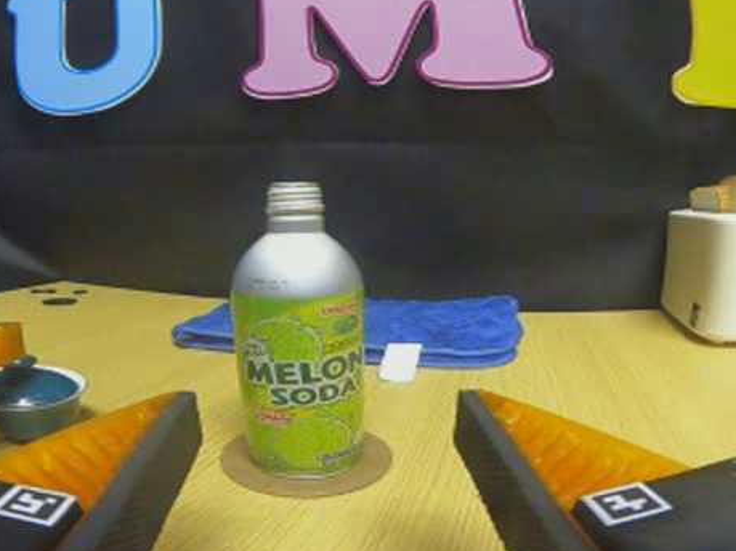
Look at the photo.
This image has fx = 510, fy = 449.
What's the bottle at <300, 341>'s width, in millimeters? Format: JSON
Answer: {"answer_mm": 57}
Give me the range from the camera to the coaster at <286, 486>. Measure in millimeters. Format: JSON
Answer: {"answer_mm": 230}
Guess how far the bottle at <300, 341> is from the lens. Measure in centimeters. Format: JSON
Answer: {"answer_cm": 21.2}
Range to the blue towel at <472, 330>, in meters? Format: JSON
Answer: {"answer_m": 0.430}
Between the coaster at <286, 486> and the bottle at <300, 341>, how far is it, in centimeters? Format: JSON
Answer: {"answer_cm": 10.0}
